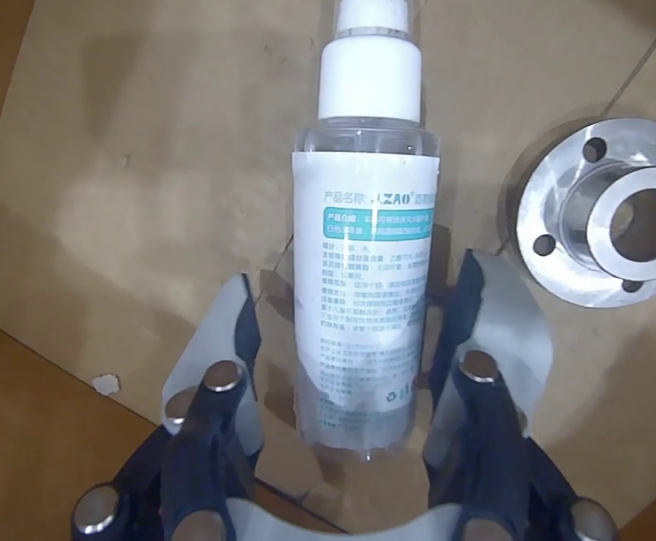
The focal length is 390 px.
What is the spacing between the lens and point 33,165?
0.141 m

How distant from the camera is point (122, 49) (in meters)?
0.126

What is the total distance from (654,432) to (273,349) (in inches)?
5.74

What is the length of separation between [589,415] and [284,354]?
4.54 inches

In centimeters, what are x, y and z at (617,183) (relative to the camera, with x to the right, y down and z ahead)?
(7.3, -2.2, 9.1)

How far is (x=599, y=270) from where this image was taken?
10.7 cm

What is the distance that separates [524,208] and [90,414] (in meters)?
0.175

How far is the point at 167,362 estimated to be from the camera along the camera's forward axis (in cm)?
15.4

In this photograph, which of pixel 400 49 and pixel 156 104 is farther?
pixel 156 104

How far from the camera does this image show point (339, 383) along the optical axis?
103mm

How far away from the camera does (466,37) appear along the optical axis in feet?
0.358

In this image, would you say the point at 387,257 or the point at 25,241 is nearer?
the point at 387,257

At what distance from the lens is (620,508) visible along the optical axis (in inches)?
5.38

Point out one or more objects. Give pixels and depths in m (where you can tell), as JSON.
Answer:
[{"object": "clear spray bottle", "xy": [366, 226]}, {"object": "metal flange", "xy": [610, 212], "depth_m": 0.093}]

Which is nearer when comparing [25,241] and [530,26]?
[530,26]

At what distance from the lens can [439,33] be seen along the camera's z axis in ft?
0.361

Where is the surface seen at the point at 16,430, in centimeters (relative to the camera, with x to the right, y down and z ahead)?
(-10.8, 5.5, 13.2)
